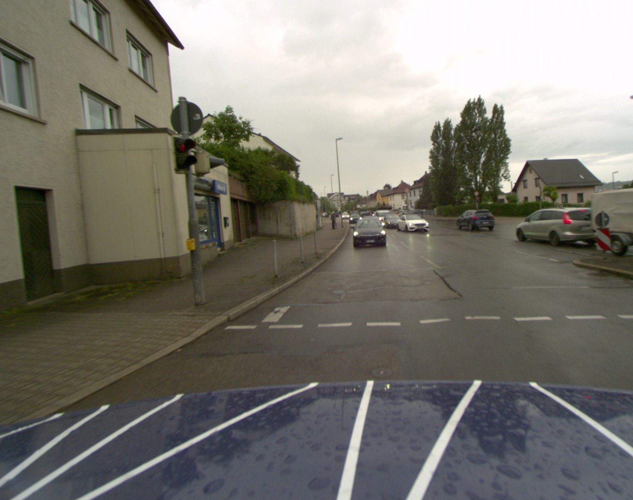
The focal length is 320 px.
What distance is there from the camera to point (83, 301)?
8069 millimetres

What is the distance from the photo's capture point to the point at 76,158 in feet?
28.7

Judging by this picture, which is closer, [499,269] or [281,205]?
[499,269]

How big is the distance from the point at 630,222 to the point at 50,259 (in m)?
15.3

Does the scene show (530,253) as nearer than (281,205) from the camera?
Yes

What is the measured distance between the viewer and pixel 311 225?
2852 cm

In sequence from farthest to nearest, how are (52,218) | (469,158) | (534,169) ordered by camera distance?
(534,169), (469,158), (52,218)

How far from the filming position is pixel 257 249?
15.4 metres

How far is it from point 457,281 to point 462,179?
39.7 m

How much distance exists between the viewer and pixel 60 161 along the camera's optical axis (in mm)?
8340

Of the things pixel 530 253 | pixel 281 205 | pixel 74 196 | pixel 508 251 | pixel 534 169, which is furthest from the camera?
pixel 534 169

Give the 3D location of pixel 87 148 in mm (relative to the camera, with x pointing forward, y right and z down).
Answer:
(8724, -5474, -2554)

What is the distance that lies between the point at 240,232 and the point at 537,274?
46.7 feet

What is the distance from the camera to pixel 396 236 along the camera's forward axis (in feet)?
69.6

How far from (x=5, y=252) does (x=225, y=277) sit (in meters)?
4.20

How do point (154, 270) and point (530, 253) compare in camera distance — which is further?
point (530, 253)

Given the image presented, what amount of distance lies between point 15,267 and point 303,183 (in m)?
22.0

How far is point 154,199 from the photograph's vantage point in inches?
348

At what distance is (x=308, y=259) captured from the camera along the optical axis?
41.6ft

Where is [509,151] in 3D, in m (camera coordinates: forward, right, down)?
(38.13, 26.21, -13.31)

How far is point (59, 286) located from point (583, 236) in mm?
15302

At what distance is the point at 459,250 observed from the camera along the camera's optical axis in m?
12.7

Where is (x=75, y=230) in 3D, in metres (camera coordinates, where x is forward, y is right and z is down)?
(8.76, -5.62, -0.54)
